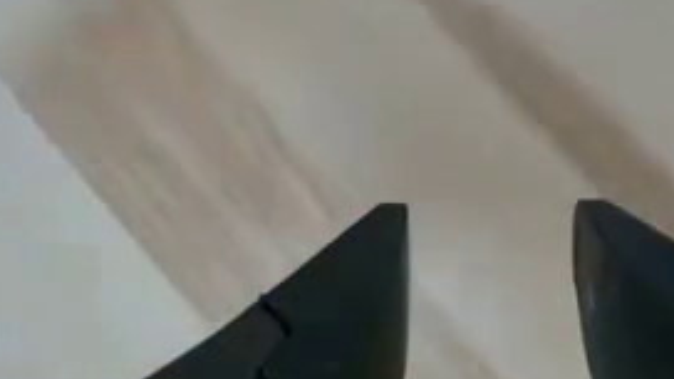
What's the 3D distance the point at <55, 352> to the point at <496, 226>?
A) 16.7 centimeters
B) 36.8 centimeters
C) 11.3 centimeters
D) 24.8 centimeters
C
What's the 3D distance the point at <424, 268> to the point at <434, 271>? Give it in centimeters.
0.2 centimeters
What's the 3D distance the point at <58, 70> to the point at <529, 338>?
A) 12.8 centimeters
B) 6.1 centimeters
A
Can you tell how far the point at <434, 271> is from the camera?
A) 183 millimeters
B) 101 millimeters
A
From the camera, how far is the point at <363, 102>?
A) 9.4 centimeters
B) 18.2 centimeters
B
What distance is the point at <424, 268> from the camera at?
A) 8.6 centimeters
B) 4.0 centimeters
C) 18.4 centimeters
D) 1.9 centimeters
C
